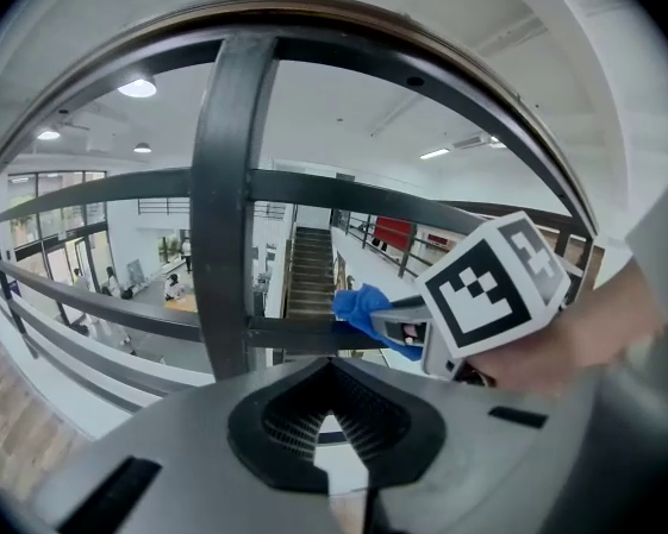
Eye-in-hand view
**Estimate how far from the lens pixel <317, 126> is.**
451.7 cm.

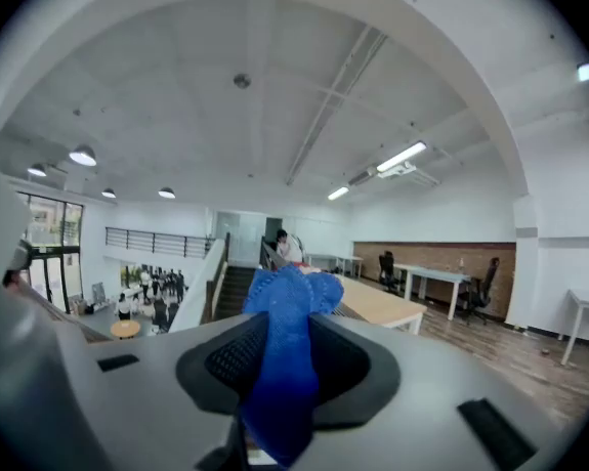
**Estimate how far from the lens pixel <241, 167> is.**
490.0 cm.

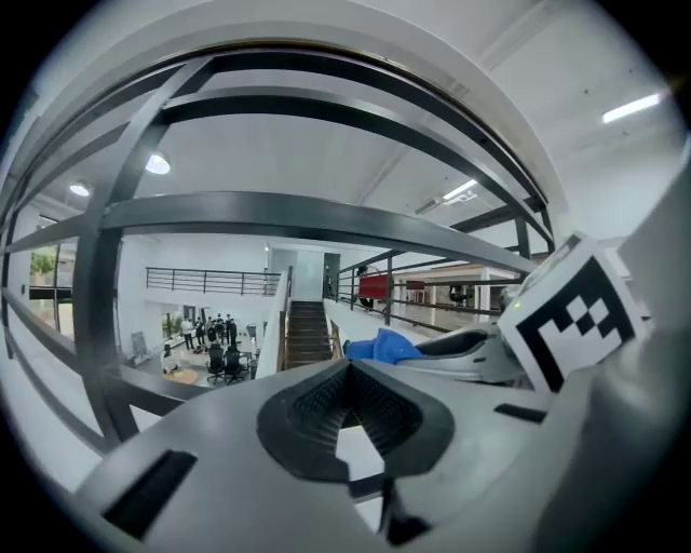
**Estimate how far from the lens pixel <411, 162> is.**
298.8 cm.

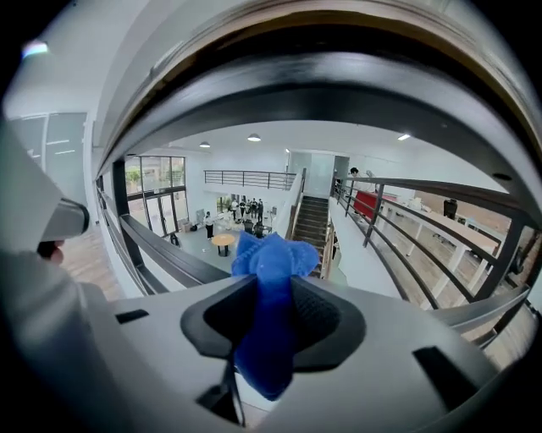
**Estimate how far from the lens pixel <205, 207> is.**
797.0 cm.

